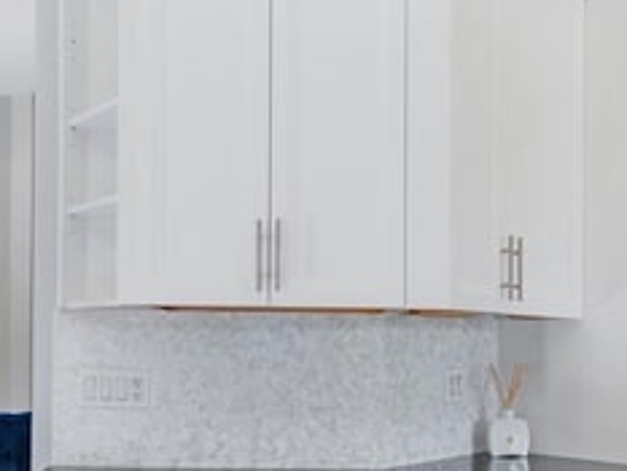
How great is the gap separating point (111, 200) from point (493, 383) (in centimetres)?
136

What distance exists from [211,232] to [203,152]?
198 mm

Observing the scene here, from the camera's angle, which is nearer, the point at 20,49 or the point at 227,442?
the point at 227,442

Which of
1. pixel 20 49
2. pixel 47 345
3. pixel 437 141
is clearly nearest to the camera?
pixel 437 141

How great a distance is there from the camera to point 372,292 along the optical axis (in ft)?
7.13

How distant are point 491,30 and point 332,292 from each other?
0.83 meters

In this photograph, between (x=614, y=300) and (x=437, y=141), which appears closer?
(x=437, y=141)

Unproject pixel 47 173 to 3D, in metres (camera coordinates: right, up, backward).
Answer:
(-0.78, 0.17, -2.69)

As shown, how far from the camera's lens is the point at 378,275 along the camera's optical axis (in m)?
2.18

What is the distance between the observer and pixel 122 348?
8.28ft

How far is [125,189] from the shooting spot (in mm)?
2228

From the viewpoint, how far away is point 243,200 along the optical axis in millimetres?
2205

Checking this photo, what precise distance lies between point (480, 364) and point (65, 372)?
1.30 metres

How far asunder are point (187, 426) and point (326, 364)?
1.43ft

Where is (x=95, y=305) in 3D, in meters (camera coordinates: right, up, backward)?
(-0.58, -0.19, -2.39)

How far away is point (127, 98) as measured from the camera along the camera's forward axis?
2256 millimetres

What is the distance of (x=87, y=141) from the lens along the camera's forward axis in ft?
8.53

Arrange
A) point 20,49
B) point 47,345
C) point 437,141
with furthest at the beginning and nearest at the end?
point 20,49, point 47,345, point 437,141

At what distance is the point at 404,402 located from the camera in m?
2.60

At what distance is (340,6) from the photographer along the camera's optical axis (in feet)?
7.40

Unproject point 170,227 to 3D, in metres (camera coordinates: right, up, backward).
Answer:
(-0.35, 0.01, -2.20)

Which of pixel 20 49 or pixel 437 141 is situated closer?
pixel 437 141

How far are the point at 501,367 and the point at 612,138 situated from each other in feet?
2.69
